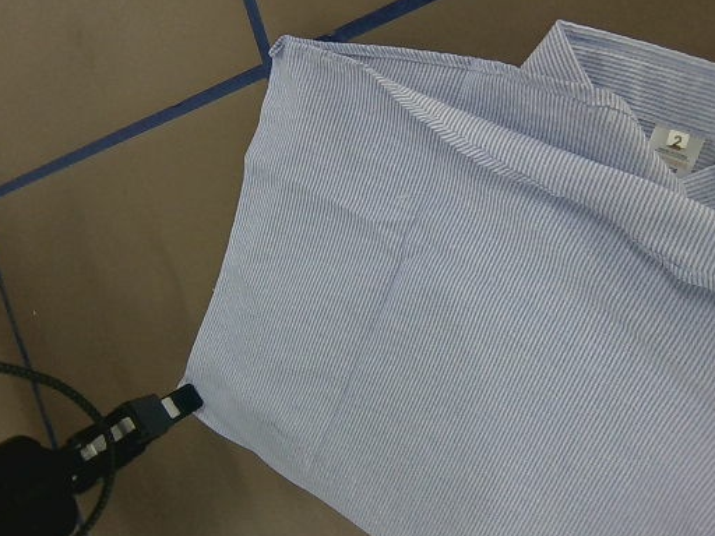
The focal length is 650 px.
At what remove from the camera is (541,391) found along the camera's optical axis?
38.5 centimetres

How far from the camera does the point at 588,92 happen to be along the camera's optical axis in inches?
13.15

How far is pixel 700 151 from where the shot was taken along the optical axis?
32.3cm

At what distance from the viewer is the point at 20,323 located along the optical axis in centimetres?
67.0

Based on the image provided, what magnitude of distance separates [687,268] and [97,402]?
537 mm

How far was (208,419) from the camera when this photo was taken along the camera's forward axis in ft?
1.749

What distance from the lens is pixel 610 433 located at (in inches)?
14.48

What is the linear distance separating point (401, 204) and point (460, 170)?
0.046 m

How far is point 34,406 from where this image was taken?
0.689 metres

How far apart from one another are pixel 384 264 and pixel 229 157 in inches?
5.97

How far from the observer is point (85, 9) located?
1.732 ft

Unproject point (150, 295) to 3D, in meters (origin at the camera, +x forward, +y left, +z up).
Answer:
(0.564, 0.177, -0.023)

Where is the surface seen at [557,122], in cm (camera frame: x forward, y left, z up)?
(34.7, -11.0, 8.0)

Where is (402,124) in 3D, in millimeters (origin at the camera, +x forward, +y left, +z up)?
(397, -28, 89)

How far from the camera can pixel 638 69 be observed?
32.7 centimetres

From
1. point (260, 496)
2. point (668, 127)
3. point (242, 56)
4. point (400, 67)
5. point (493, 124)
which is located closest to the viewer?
point (668, 127)

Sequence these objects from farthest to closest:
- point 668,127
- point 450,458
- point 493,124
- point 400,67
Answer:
point 450,458
point 400,67
point 493,124
point 668,127

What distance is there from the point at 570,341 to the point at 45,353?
1.718 feet

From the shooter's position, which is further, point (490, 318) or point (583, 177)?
point (490, 318)

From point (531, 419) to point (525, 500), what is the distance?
53 mm

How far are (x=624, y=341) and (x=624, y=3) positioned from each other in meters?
0.182

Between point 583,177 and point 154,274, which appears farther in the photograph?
point 154,274

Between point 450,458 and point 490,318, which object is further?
point 450,458
